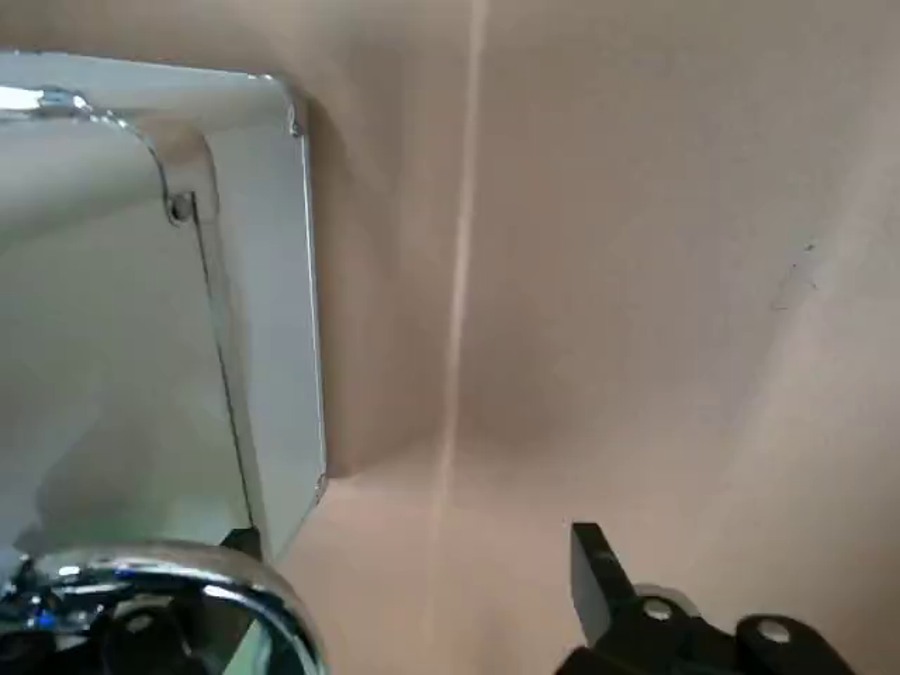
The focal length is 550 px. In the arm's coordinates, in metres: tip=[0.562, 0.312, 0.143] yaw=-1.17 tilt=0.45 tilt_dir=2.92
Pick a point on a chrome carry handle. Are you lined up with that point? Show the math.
Chrome carry handle: at (58, 591)
Spot straight below the gripper: (509, 326)
Error right in the image ≈ -0.074 m
Error up in the image ≈ 0.011 m, after correcting for the viewing angle (in raw pixels, the point is below the landing spot)
Image right, in the arm's axes = (cos(yaw), sin(yaw)) = (cos(-1.17), sin(-1.17)) = (0.390, -0.921)
Image up, in the arm's axes = (-sin(yaw), cos(yaw)) = (0.921, 0.390)
Move = error right × image right + error up × image up = -0.074 × (0.390, -0.921) + 0.011 × (0.921, 0.390) = (-0.019, 0.072) m
Target = tip + move = (0.562, 0.312) + (-0.019, 0.072) = (0.543, 0.384) m
Length of the move = √((-0.019)² + 0.072²) = 0.074 m
Lined up (within 0.02 m)? 0.074 ≥ 0.02, so no
